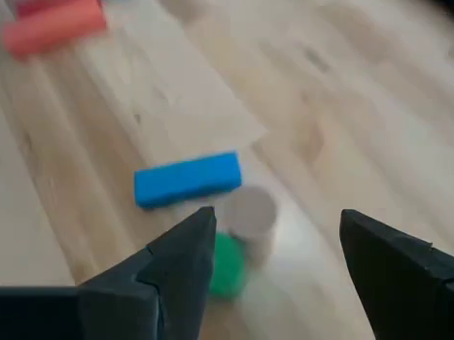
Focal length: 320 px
In a straight line, how far is the tan cylinder at (251, 216) from the fingertips? [millimeters] Use a full sentence.
The distance from the fingertips to the tan cylinder at (251, 216) is 61 mm.
Along the gripper's forward direction, how far do the fingertips have left to the blue bar at (189, 178)? [millimeters] Use a full sentence.
The approach-axis offset between the TCP and the blue bar at (189, 178) is 114 mm.
Is the arm lined up on the blue bar at (189, 178), give or take 30 mm?
No
